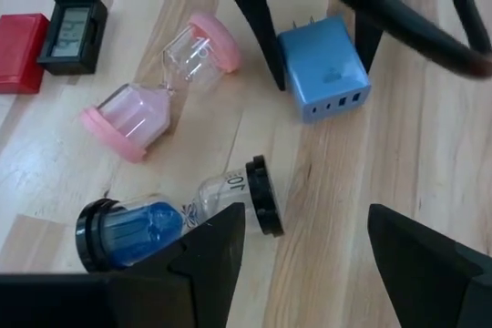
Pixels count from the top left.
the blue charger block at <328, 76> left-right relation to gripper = Right.
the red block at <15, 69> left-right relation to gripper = Left.
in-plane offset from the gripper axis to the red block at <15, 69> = Left: 8.0 inches, then up: 1.8 inches.
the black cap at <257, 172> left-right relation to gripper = Left.
